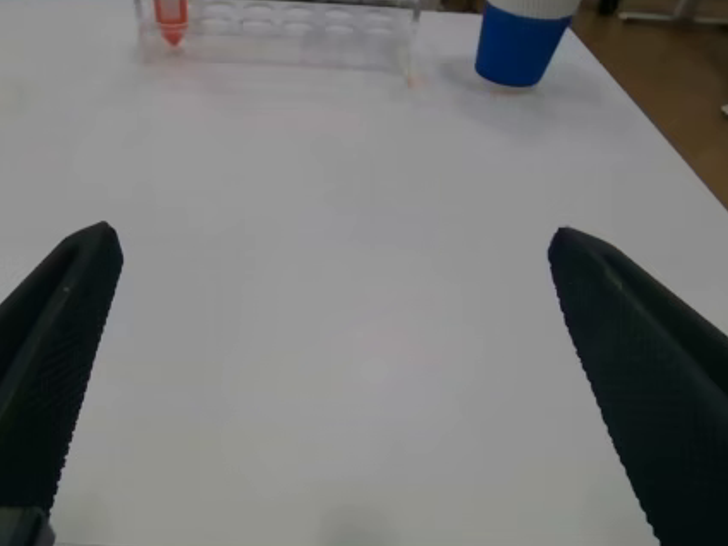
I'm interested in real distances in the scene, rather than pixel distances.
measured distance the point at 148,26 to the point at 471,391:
42.4 centimetres
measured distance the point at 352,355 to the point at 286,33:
31.7 centimetres
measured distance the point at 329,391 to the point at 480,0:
301.5 centimetres
